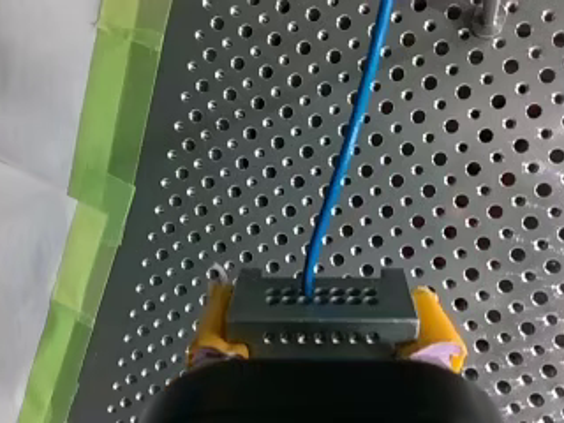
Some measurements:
From the point at <118, 351> to the matte metal perforated table at <556, 192> it is 0.32 m.
The Euclidean distance from the point at <83, 228> to the point at <478, 282> measures 0.28 m.
The matte metal perforated table at <556, 192> is at a depth of 0.29 m.
Subtracting the depth of the point at <512, 247> from that of the point at <118, 351> gives 0.10 m.
From the point at <476, 270> to the point at <148, 265> it is 0.22 m.
